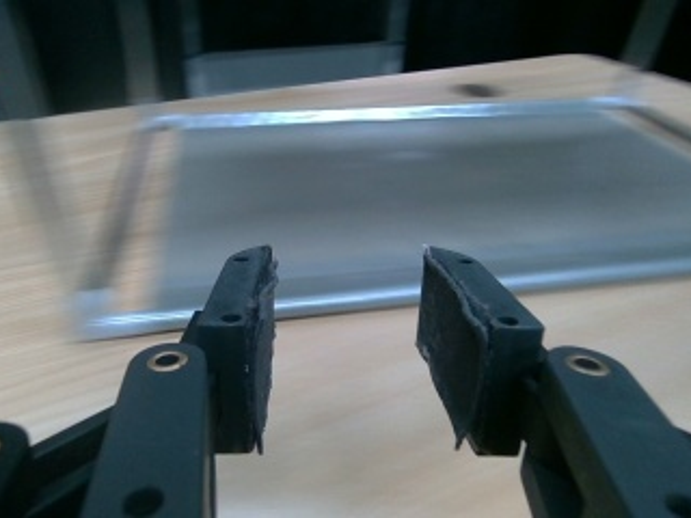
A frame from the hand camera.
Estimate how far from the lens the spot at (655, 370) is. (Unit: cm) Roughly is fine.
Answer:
23 centimetres
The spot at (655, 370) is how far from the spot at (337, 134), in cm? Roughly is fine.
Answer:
29 centimetres
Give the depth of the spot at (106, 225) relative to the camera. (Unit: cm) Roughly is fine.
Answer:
29 centimetres
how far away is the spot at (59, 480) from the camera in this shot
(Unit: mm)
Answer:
57 millimetres
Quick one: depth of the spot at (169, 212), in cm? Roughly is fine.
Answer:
30 centimetres
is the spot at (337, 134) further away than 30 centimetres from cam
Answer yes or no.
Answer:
yes
